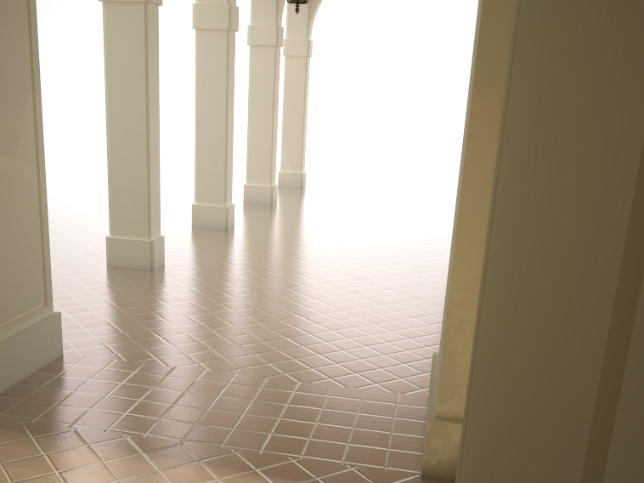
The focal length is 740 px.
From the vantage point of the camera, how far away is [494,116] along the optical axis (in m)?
4.63

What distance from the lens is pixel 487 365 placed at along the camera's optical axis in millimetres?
1253

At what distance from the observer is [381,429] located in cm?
576

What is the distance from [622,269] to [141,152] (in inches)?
413

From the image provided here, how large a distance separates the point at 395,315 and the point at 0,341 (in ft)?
15.4

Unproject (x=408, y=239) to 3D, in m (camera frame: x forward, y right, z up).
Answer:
(14.36, 1.63, 0.02)

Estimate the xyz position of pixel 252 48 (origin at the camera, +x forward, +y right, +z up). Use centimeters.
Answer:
(1768, -160, 435)

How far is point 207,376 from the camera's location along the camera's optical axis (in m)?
6.67

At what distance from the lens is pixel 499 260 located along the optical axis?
4.09 ft

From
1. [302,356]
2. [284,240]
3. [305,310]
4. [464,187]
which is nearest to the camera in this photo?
[464,187]

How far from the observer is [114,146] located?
1054 centimetres

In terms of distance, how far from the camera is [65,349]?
282 inches

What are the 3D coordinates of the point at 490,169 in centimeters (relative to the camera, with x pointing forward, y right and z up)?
(469, 102, 43)

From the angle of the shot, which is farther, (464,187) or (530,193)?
(464,187)

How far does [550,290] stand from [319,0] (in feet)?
70.2

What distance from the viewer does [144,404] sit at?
5952 millimetres

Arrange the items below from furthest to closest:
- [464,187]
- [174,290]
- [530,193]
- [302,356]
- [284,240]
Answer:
[284,240], [174,290], [302,356], [464,187], [530,193]

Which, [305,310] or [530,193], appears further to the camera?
[305,310]

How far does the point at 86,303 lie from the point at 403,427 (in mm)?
4664

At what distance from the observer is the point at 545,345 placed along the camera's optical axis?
0.66 meters

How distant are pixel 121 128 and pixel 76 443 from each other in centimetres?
617

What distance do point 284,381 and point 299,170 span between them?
1556 centimetres

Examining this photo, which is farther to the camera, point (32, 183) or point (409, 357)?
point (409, 357)
